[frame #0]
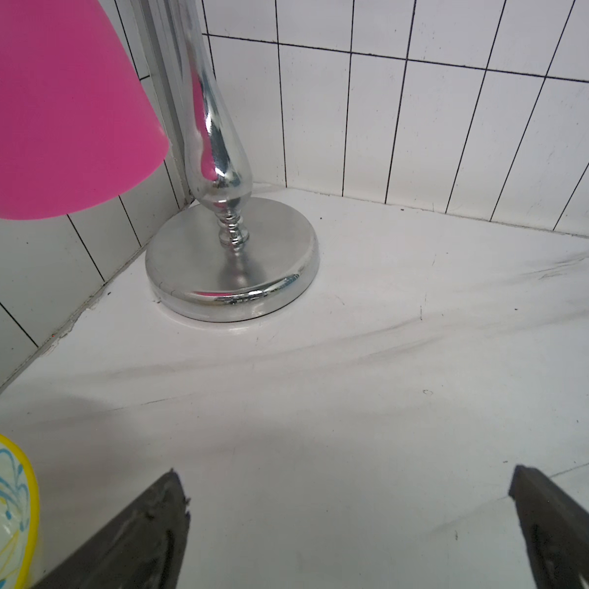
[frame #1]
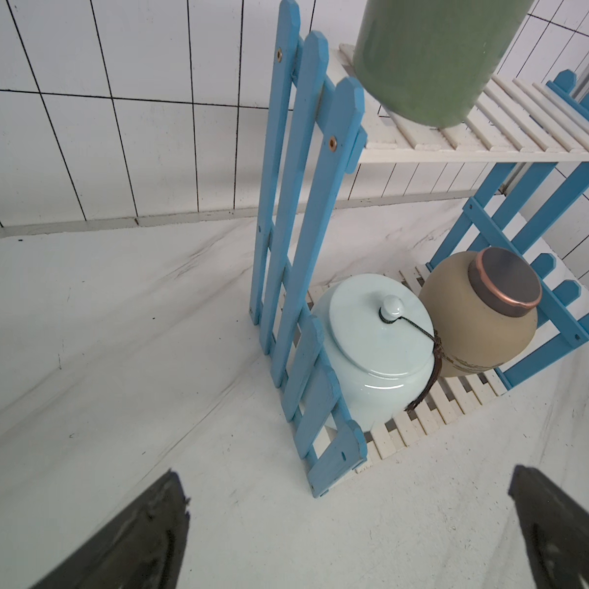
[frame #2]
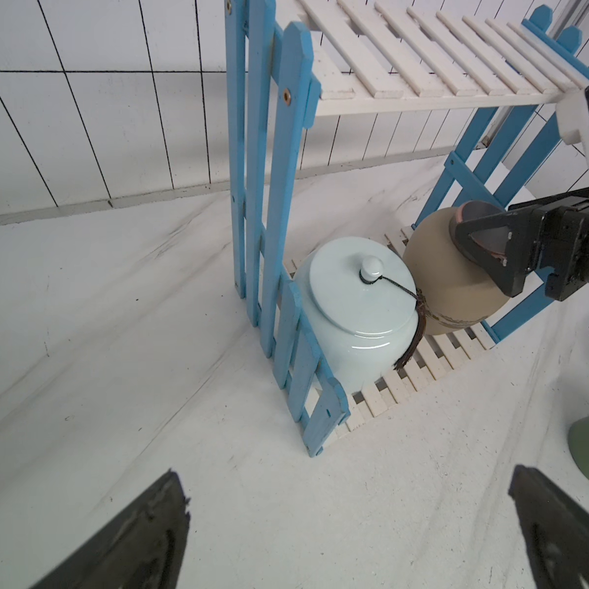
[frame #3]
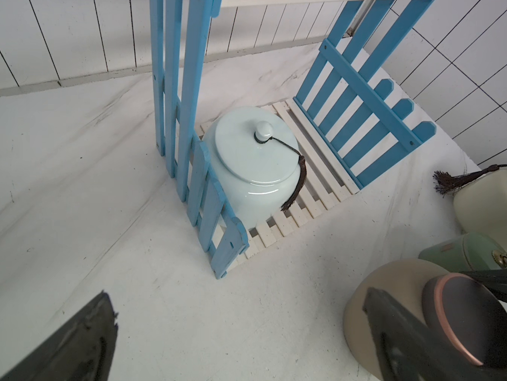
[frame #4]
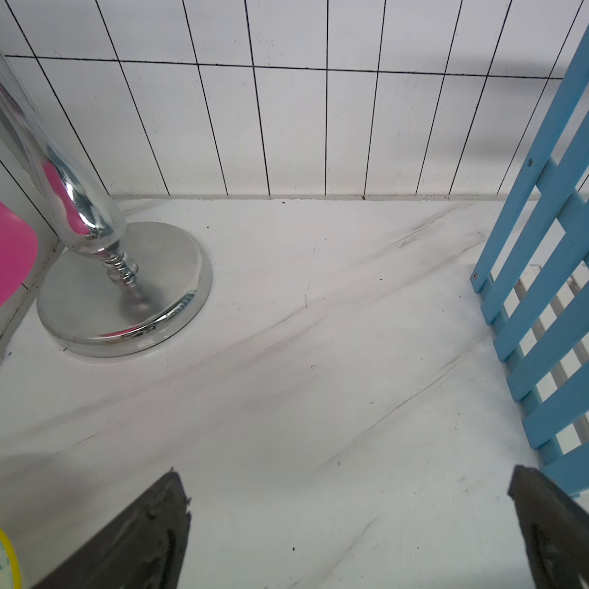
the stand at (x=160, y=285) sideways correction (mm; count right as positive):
-169
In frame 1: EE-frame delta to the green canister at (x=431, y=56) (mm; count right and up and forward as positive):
[+44, +113, +131]
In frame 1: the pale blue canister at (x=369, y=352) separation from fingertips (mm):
165
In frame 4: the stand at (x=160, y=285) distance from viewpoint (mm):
309
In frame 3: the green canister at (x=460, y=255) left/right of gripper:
right
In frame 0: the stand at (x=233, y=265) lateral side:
left
